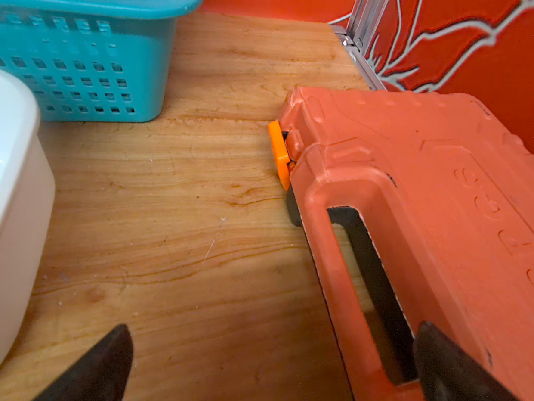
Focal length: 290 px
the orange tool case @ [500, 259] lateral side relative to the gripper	Right.
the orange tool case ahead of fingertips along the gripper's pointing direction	0.057 m.
